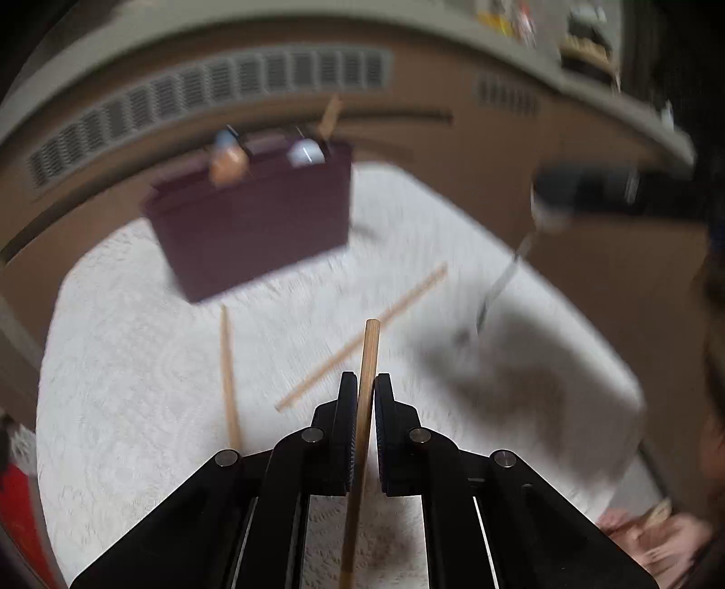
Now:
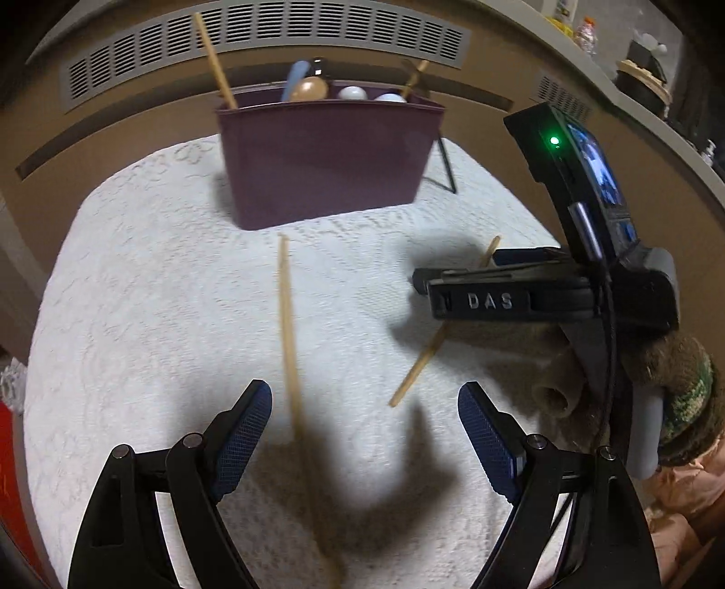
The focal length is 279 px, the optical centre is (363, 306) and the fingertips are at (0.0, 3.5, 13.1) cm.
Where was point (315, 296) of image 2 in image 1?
[253, 361]
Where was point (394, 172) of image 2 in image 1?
[319, 225]
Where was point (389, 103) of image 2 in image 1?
[299, 168]
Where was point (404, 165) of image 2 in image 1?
[327, 217]
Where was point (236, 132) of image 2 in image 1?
[167, 225]
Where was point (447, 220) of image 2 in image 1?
[381, 259]
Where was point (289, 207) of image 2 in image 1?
[228, 274]
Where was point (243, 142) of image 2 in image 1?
[174, 230]
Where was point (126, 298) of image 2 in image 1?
[105, 375]
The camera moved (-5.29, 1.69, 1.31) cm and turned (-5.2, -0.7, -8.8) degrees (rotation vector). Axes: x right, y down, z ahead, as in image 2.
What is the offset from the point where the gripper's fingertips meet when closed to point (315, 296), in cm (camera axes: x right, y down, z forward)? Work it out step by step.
Match in image 1: (253, 361)
Lens distortion: too large to triangulate
Depth by eye: about 18.5 cm
Right of the camera = (x - centre x) * depth / focal length = (315 - 363) * 18.5 / 279 = -3.2 cm
Down from the camera = (y - centre y) * depth / focal length = (296 - 306) * 18.5 / 279 = -0.7 cm
Offset = (right, down, depth) - fingertips = (-3.2, -0.7, 18.5) - (0.0, 3.5, 13.1) = (-3.2, -4.2, 5.4) cm
Would closing now pinch that exact spot? no
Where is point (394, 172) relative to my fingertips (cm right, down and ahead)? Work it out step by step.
Match in image 1: (319, 225)
Lens distortion: too large to triangulate
Depth by eye: about 22.1 cm
Right of the camera: about 2.7 cm
Down from the camera: about -11.6 cm
Offset = (right, down, depth) - fingertips = (2.7, -11.6, 22.1) - (0.0, 3.5, 13.1) = (2.7, -15.1, 9.0) cm
Would closing now pinch that exact spot? no
